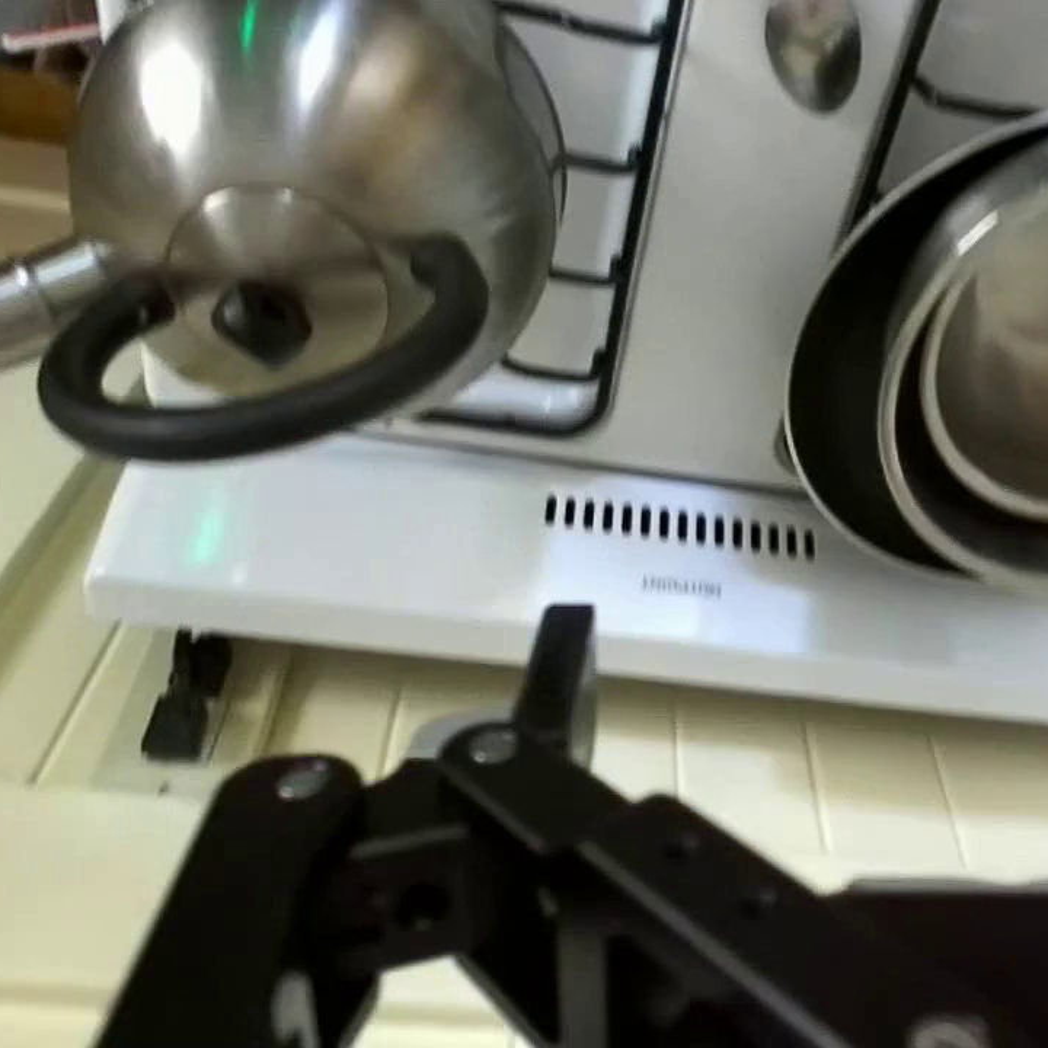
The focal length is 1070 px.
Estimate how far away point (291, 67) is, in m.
0.37
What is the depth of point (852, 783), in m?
0.64
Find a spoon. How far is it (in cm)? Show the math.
Position in the image: (812, 50)
Edge pixels: (767, 57), (860, 57)
Apparent size = 860 - 767 = 93 px
Actual size ≈ 4.1 cm
Distance = focal length · actual size / apparent size = 1070 · 4.1 / 93 = 47.2 cm
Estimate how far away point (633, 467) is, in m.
0.63
